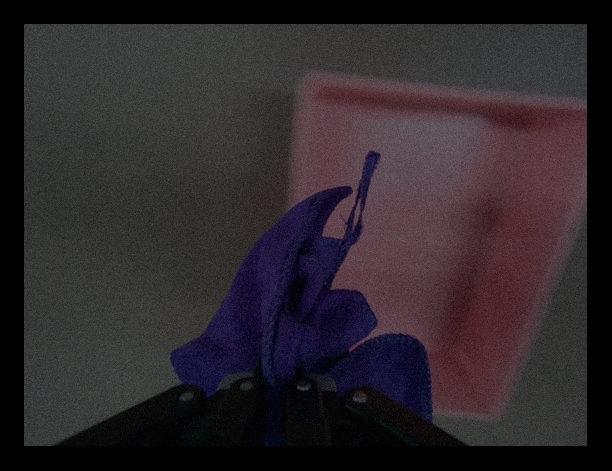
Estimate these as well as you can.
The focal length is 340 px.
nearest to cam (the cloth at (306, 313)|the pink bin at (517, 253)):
the cloth
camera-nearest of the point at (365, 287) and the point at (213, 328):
the point at (213, 328)
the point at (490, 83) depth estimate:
34.1 centimetres
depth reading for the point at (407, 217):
39.2 centimetres
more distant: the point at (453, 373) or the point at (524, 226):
the point at (453, 373)
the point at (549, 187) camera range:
31.6 centimetres
